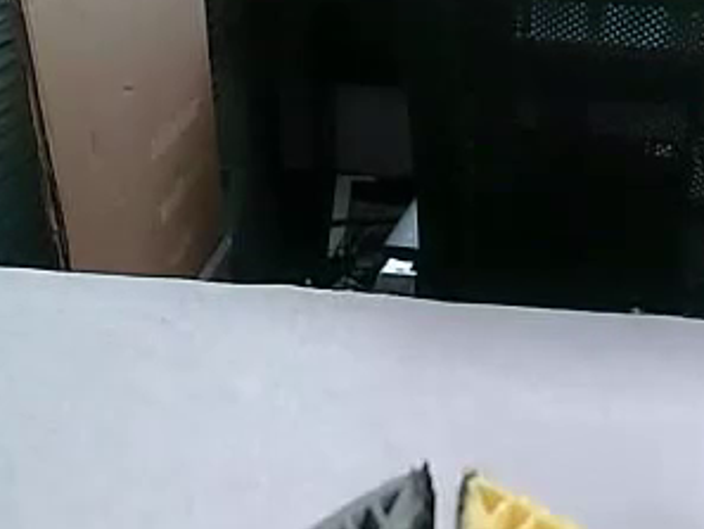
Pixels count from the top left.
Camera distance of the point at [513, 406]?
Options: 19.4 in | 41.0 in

19.4 in

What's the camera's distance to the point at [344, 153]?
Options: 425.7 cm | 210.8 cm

210.8 cm

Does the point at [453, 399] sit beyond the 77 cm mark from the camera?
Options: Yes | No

No

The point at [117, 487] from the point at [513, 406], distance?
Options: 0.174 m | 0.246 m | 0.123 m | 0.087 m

0.174 m

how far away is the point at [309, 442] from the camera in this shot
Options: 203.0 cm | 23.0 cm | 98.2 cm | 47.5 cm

47.5 cm

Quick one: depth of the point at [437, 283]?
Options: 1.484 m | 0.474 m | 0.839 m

0.839 m

